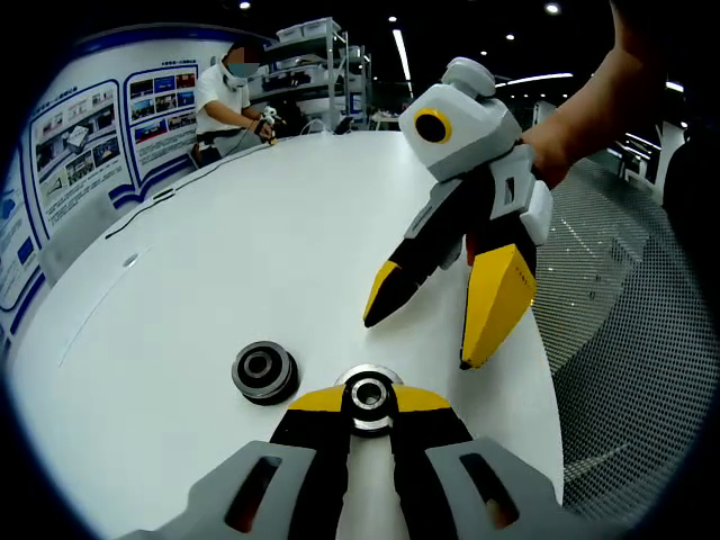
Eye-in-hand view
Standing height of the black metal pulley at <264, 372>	21 mm
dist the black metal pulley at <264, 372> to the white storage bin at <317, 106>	2761 mm
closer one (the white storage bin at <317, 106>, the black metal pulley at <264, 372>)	the black metal pulley
